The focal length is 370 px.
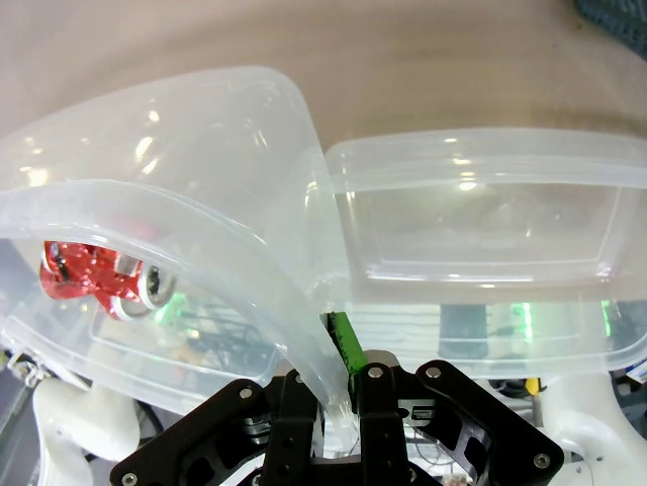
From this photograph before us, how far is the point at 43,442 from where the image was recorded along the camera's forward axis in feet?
1.554

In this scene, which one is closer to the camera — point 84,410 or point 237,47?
point 237,47

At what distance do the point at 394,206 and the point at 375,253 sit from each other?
0.062 m

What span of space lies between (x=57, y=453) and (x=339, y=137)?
72.1 centimetres

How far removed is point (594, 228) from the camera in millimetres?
277

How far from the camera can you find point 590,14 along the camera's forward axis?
0.510 feet

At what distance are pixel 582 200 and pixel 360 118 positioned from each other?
0.677 ft

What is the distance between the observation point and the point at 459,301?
1.223 ft

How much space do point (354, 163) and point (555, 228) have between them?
0.194m

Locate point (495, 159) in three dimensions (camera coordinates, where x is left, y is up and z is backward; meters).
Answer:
(-0.135, 0.072, -0.262)

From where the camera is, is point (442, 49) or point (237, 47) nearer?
point (442, 49)

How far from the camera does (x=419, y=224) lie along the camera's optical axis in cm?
32.3

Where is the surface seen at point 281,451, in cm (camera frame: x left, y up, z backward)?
(1.1, -5.3, -8.7)

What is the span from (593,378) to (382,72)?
1.451ft

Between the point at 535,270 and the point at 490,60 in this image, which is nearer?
the point at 490,60

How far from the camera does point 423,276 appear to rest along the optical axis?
369 millimetres

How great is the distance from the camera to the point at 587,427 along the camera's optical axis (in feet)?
1.085

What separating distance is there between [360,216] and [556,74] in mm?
208

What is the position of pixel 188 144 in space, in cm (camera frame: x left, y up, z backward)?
(11.5, 9.0, -28.9)

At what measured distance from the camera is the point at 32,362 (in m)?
1.383

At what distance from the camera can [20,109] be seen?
318 millimetres

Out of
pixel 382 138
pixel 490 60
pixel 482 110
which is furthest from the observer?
pixel 382 138

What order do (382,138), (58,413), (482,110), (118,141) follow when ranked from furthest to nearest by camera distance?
(58,413) → (118,141) → (382,138) → (482,110)
